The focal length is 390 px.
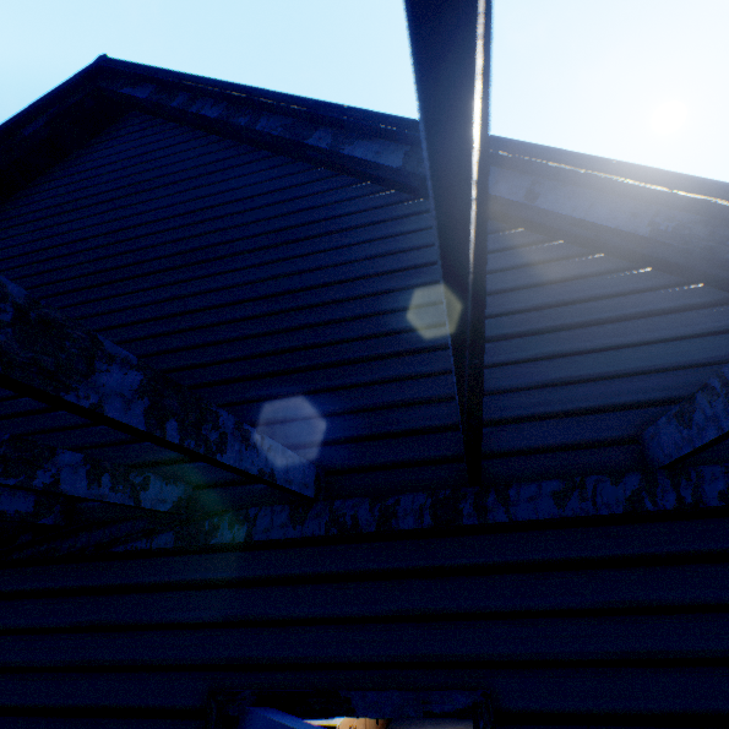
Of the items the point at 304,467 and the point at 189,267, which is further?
the point at 189,267

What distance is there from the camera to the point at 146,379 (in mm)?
988

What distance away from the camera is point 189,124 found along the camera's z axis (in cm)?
413

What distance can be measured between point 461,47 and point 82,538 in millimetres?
2860

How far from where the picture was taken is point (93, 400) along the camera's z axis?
837mm

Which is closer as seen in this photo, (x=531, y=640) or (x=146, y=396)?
(x=146, y=396)

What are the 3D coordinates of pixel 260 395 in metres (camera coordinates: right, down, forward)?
(-0.65, 0.19, 2.45)

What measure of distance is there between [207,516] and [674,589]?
85.0 inches

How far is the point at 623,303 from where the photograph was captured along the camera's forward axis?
2118 mm

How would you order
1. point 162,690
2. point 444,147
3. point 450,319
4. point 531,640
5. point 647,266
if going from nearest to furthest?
point 444,147 < point 450,319 < point 531,640 < point 162,690 < point 647,266

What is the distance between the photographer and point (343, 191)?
10.2 feet

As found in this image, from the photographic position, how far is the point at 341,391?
91.3 inches

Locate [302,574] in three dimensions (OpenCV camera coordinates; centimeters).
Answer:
(-30, 102, 193)

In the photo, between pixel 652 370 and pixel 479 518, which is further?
pixel 652 370

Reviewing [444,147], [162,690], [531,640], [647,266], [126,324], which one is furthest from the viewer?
[126,324]

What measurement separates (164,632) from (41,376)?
6.03 feet

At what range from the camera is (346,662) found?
1.72 metres

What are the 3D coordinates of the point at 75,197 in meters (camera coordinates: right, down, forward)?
(-2.99, -1.72, 4.11)

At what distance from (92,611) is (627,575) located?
2.62m

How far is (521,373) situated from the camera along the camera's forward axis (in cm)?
209

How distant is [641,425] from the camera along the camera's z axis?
1.83 m

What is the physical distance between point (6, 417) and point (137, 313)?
1175mm

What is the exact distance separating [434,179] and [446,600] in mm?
1844
